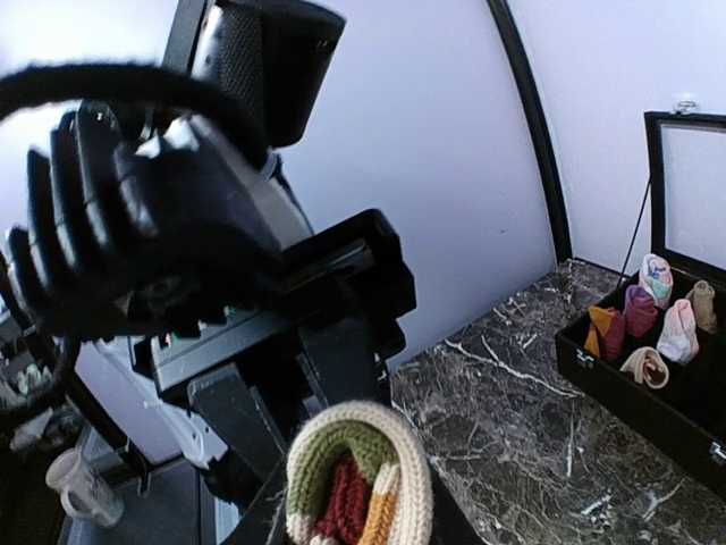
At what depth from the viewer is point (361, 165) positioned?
62.8 cm

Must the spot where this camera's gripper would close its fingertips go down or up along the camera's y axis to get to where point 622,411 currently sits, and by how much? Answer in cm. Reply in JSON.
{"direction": "down", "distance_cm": 12.1}

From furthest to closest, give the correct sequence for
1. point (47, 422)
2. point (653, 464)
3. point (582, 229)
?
point (47, 422)
point (582, 229)
point (653, 464)

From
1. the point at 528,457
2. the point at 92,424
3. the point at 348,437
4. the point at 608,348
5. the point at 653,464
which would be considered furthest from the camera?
the point at 92,424

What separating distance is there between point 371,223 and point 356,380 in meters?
0.051

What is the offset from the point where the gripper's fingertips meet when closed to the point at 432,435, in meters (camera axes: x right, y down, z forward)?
(0.115, 0.179, 0.422)

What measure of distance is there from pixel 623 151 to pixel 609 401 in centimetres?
41.5

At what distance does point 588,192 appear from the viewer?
2.181ft

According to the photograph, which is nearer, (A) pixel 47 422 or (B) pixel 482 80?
(B) pixel 482 80

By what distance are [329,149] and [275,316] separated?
53.2 cm

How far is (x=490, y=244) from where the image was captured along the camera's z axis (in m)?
0.750

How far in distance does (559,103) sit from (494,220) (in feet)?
0.896

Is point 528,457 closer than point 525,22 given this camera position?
Yes

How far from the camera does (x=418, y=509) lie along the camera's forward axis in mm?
60

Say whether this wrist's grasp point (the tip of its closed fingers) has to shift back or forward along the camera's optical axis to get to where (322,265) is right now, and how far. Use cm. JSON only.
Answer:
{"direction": "forward", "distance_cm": 2.9}

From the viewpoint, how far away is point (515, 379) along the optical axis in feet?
1.782

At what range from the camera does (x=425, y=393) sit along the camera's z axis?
60.0 cm

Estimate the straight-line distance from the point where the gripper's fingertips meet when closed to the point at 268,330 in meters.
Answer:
0.048

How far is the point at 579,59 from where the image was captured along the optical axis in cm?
52.4

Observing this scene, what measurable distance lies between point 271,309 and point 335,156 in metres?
0.532

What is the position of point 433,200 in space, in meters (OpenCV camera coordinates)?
(0.147, -0.132, 0.685)

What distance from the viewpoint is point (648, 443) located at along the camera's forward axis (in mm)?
344

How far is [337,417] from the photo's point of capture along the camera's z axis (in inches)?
2.93

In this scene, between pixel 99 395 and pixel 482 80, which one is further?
pixel 482 80

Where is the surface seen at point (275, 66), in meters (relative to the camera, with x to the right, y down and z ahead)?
(-0.029, -0.076, 0.128)

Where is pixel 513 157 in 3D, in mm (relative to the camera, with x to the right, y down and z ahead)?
(326, -235, 720)

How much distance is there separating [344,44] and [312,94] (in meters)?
0.513
